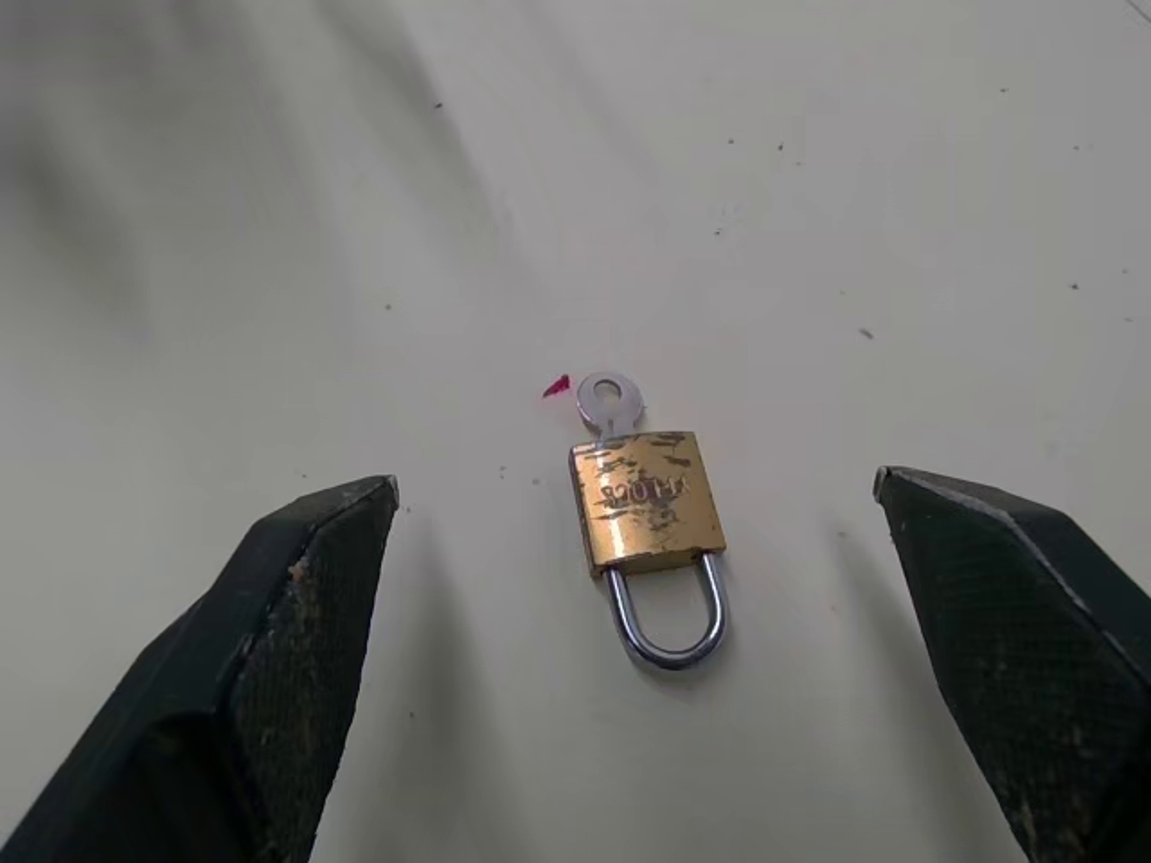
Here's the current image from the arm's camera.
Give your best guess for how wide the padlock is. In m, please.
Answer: 0.024
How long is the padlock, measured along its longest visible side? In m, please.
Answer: 0.061
